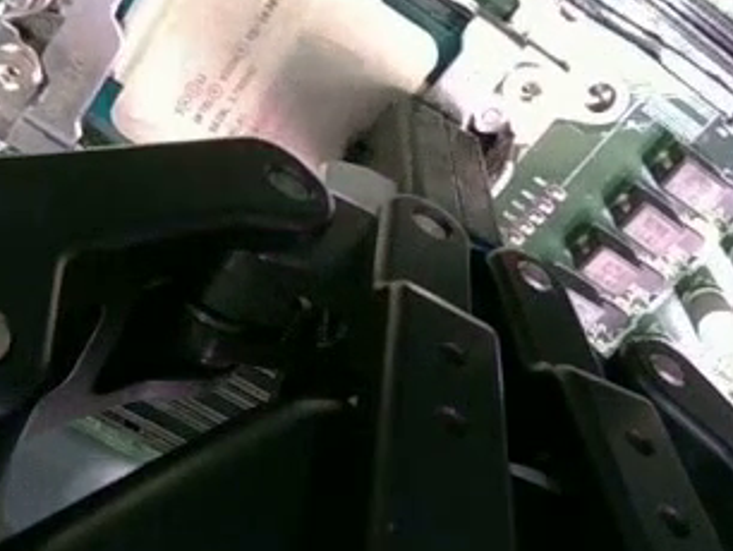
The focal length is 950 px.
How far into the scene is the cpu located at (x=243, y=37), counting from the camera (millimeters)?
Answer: ~146mm.
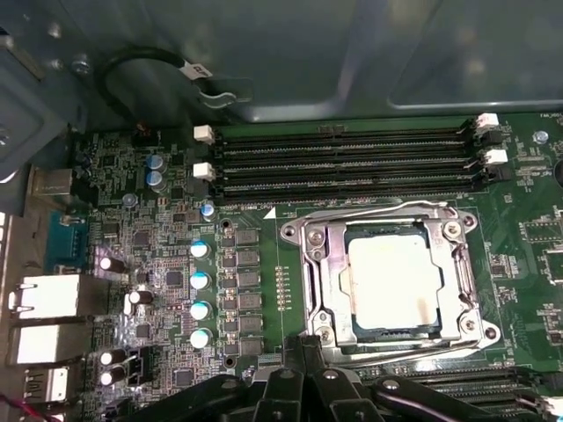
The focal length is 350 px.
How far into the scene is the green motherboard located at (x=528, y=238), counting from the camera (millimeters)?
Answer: ~183mm.
